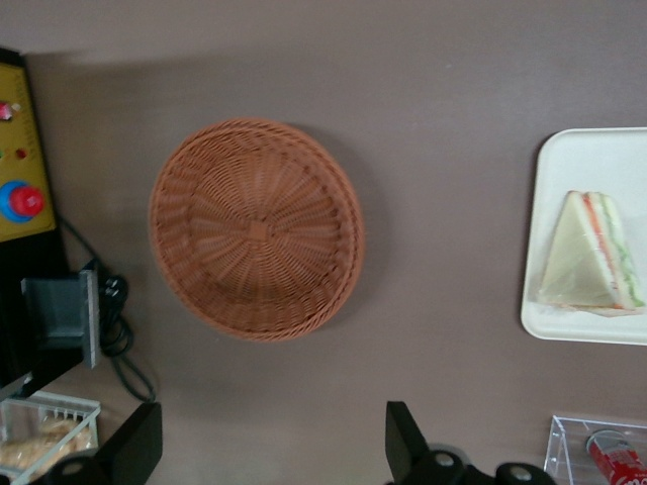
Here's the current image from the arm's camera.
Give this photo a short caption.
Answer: Tabletop seen from a robot gripper
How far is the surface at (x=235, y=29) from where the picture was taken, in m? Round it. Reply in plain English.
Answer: Around 0.50 m.
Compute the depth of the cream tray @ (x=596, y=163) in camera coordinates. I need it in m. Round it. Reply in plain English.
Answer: Depth: 0.46 m.
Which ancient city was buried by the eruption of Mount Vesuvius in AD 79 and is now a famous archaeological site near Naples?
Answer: The city was Pompeii.
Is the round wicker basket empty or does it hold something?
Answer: Empty
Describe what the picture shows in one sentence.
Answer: Seen from above, a grey tabletop holds a round woven basket, a sandwich on a white tray, a red can in a clear container and a yellow panel with a red button, with black gripper parts along the bottom edge.
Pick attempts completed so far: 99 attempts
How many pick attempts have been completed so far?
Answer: So far, 99 attempts have been completed.
